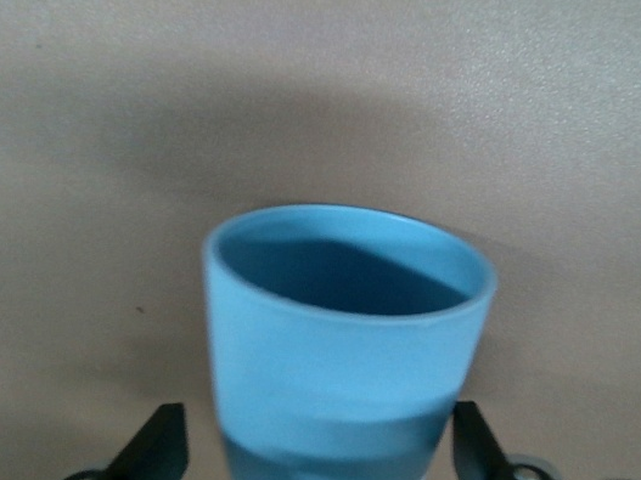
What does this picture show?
A blue cup stands on a plain greyish-beige surface, with the two dark fingers of a gripper on either side of it.
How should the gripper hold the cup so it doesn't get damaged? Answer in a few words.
Gently, by its outer sides.
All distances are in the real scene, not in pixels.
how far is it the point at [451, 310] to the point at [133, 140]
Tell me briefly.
~12.3 cm
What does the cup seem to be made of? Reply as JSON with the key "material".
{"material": "plastic"}
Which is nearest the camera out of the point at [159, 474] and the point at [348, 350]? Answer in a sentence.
The point at [348, 350] sits closer.
